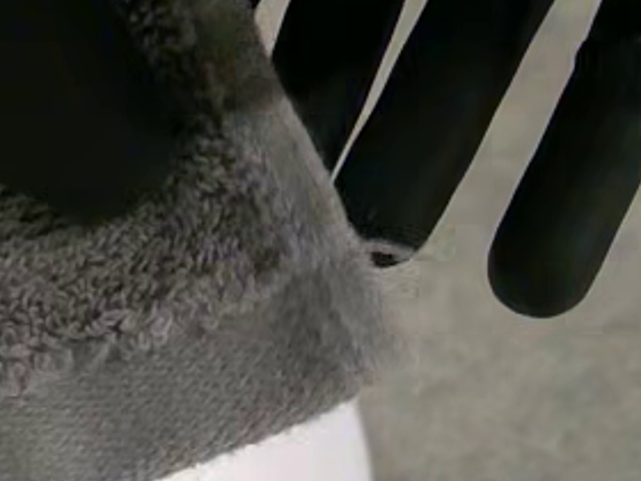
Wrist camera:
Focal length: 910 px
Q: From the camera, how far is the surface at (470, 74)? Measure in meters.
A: 0.137
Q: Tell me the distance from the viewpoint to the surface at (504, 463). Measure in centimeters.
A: 57.1
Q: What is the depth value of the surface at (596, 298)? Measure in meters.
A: 0.539
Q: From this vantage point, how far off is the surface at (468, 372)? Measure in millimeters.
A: 564
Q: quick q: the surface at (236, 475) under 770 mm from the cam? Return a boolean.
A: true
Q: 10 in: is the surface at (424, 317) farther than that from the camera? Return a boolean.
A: true
